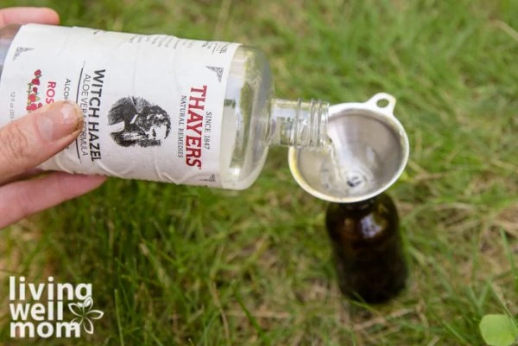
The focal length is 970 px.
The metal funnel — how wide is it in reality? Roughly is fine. 2 inches.
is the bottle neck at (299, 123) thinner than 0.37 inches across Nope.
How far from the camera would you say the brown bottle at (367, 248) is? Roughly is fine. 20 inches.
